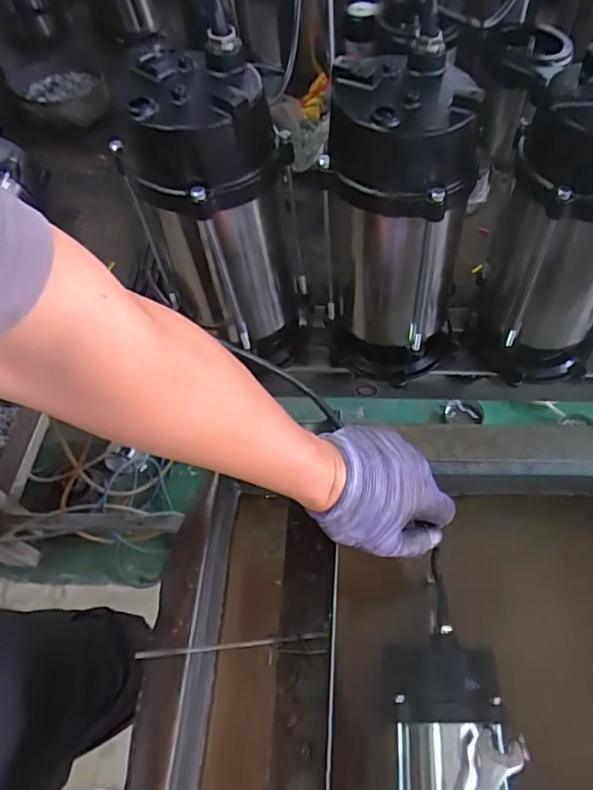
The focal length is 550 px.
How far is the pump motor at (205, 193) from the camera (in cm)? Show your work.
Endpoints: (157, 45), (284, 360)
True size ≈ 31.5 cm
Size in pixels = √((284 − 157)² + (360 − 45)²) = 340 px
Distance = focal length × true size ÷ size in pixels = 550 × 31.5 ÷ 340 = 51.0 cm
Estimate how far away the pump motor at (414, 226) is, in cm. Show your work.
Endpoints: (418, 37), (403, 379)
True size ≈ 32.0 cm
Size in pixels = √((418 − 403)² + (379 − 37)²) = 342 px
Distance = focal length × true size ÷ size in pixels = 550 × 32.0 ÷ 342 = 51.5 cm
